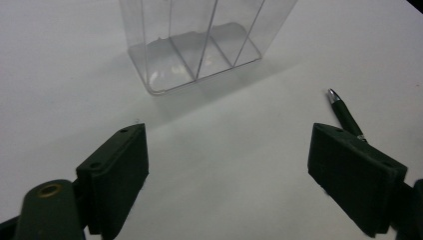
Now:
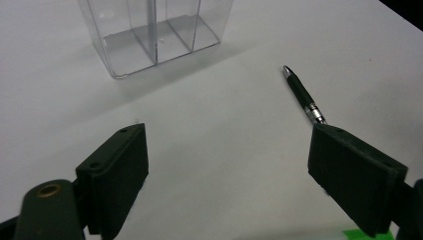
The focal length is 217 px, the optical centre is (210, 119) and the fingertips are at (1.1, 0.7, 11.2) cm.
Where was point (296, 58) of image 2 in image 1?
[342, 80]
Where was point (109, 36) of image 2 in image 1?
[151, 43]
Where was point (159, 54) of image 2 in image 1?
[201, 68]
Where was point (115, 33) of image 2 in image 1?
[157, 40]
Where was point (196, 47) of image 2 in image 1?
[238, 62]
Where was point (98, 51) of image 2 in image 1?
[134, 61]
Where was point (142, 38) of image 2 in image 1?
[181, 48]
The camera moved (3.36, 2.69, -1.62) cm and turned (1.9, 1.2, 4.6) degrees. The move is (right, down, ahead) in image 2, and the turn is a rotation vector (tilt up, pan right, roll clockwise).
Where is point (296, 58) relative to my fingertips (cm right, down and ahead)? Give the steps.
Same point in image 1: (342, 80)
Lens distortion: small
With the camera's turn undone = (342, 80) rotated by (-1.9, -1.2, -4.6) degrees = (332, 78)
Disparity in x = 332 − 296 = 36 px
Pixels from centre = 332 − 210 = 122 px
Depth = (focal length × move right − pixels from centre × move ahead) / disparity = (217 × 3.36 − 122 × (-1.62)) / 36 = (729.12 − (-197.64)) / 36 = 926.76 / 36 = 25.7 cm
Right of the camera ≈ 10.4 cm
Down from the camera ≈ -7.3 cm
Offset = (right, down, depth) − fingertips = (10.4, -7.3, 25.7) − (1.1, 0.7, 11.2) = (9.3, -8.0, 14.5) cm
Is that point where the fingertips would close? no
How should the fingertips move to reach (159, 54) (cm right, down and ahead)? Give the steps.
Same point in image 1: (201, 68)
Lens distortion: small
With the camera's turn undone = (201, 68) rotated by (-1.9, -1.2, -4.6) degrees = (193, 77)
Disparity in x = 193 − 159 = 34 px
Pixels from centre = 193 − 210 = -17 px
Depth = (focal length × move right − pixels from centre × move ahead) / disparity = (217 × 3.36 − (-17) × (-1.62)) / 34 = (729.12 − 27.54) / 34 = 701.58 / 34 = 20.6 cm
Right of the camera = (x − centre x) × depth / focal length = (159 − 210) × 20.6 / 217 = -4.8 cm
Down from the camera = (y − centre y) × depth / focal length = (54 − 119) × 20.6 / 217 = -6.2 cm
Offset = (right, down, depth) − fingertips = (-4.8, -6.2, 20.6) − (1.1, 0.7, 11.2) = (-5.9, -6.9, 9.4) cm
Is that point where the fingertips would close? no
